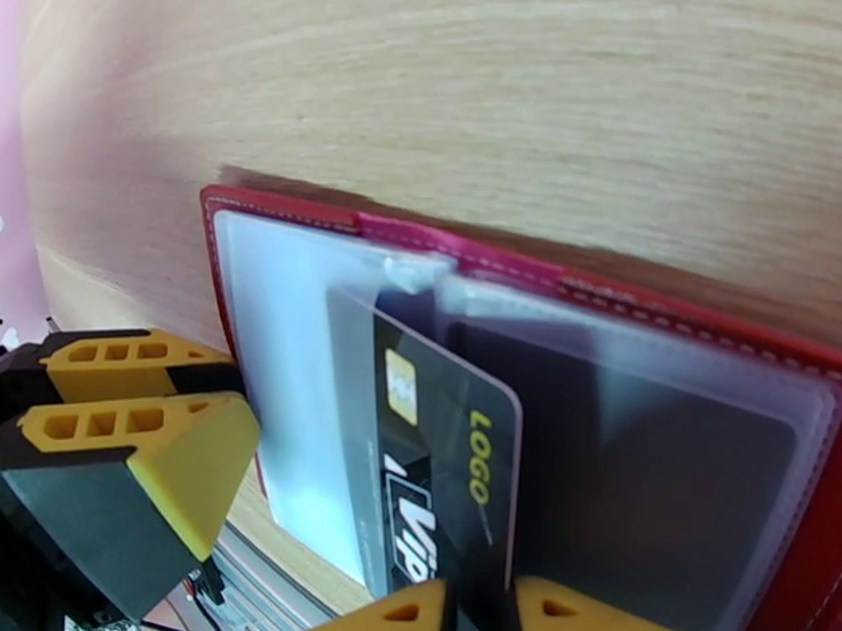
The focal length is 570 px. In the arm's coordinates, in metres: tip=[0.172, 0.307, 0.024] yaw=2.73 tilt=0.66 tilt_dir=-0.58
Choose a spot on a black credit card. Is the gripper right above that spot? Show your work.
Black credit card: at (448, 476)
Going straight down, the gripper lands at: (488, 599)
Gap right in the image ~ -0.011 m
Gap up in the image ~ 0.022 m
Image right, in the arm's axes = (cos(yaw), sin(yaw)) = (cos(2.73), sin(2.73)) = (-0.916, 0.400)
Image up, in the arm's axes = (-sin(yaw), cos(yaw)) = (-0.400, -0.916)
Move = gap right * image right + gap up * image up = -0.011 * (-0.916, 0.400) + 0.022 * (-0.400, -0.916) = (0.001, -0.025) m
Target = tip + move = (0.172, 0.307) + (0.001, -0.025) = (0.173, 0.282) m
Length of the move = sqrt(0.001**2 + (-0.025)**2) = 0.025 m
Lined up (within 0.02 m)? 0.025 >= 0.02, so no
